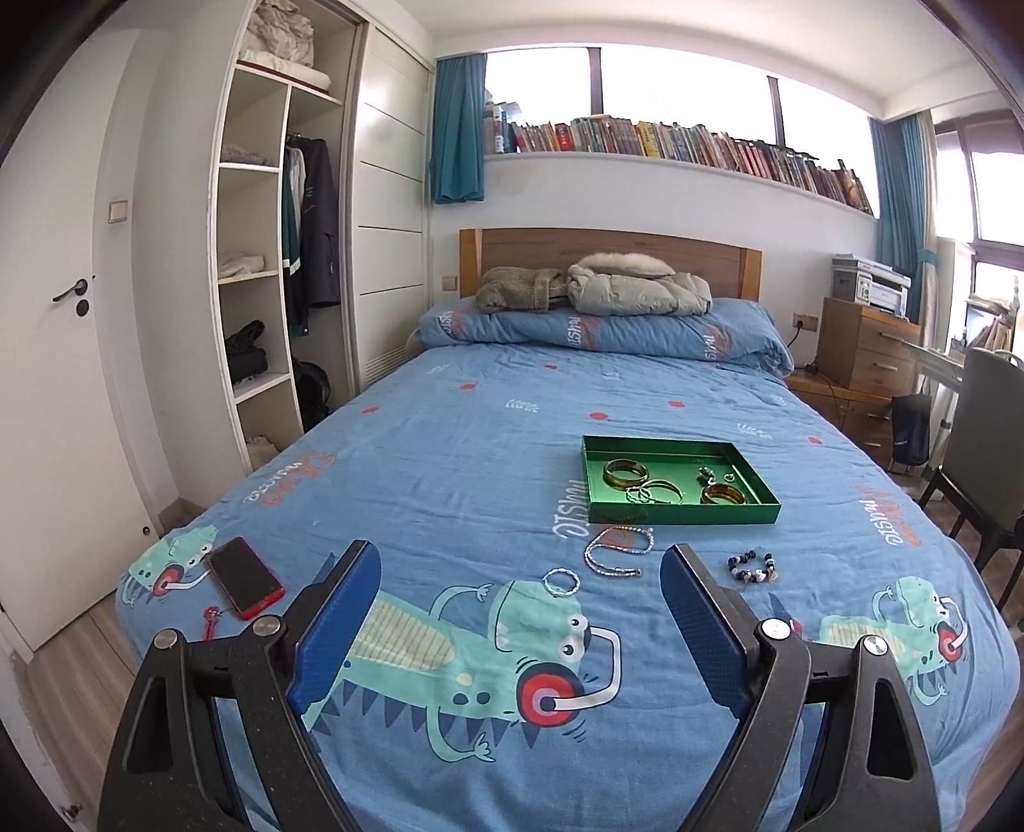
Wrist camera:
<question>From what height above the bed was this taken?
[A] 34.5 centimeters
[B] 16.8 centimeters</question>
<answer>[A] 34.5 centimeters</answer>
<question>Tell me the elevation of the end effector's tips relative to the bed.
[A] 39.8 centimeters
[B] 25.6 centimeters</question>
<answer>[B] 25.6 centimeters</answer>
